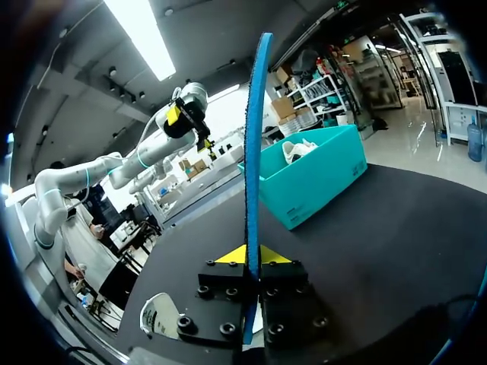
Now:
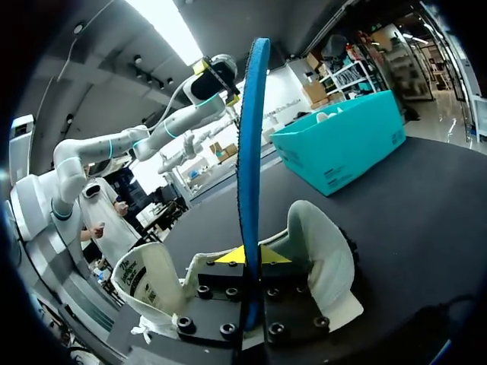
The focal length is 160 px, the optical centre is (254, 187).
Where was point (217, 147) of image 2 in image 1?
[186, 163]
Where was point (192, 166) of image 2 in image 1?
[162, 183]
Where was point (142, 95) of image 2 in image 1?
[114, 109]
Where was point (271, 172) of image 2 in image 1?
[240, 199]
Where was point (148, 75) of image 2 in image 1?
[121, 88]
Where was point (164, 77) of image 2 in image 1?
[136, 90]
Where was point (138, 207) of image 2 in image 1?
[111, 227]
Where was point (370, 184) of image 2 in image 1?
[329, 218]
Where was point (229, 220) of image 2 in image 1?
[205, 250]
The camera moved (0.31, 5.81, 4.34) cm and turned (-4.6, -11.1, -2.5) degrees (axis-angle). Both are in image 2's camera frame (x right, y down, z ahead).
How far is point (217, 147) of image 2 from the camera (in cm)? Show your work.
Same point in image 1: (186, 163)
Lens distortion: too large to triangulate
Estimated depth ≈ 418.8 cm
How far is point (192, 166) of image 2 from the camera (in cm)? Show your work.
Same point in image 1: (162, 183)
Lens distortion: too large to triangulate
Estimated depth ≈ 430.8 cm
